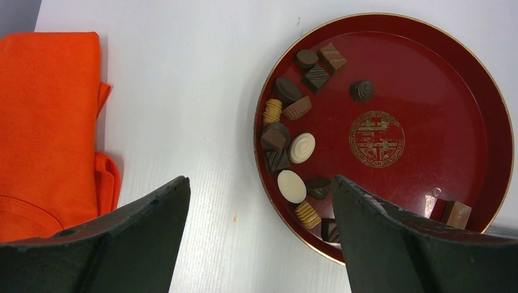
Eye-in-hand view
remaining gripper advance to the orange cloth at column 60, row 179: 3 inches
the chocolate at column 315, row 79 distance from fingertips: 8 inches
the orange cloth left-right relation to gripper: left
the round red plate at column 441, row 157 from gripper fingertips: 11 inches
